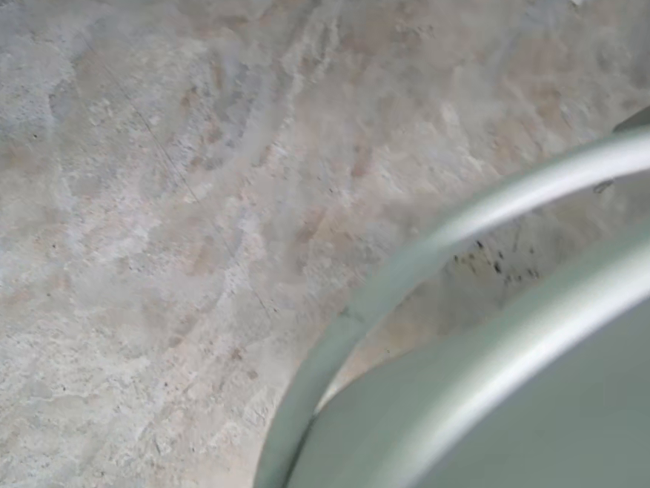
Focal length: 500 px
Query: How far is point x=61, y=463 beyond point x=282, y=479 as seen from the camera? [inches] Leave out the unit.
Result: 7.1
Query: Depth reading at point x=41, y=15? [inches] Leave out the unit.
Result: 10.4
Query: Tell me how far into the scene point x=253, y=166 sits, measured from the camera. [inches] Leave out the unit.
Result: 10.6
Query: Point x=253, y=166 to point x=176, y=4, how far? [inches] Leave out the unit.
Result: 3.7
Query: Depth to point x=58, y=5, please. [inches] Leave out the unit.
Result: 10.4
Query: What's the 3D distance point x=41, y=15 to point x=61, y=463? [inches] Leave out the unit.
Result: 9.4
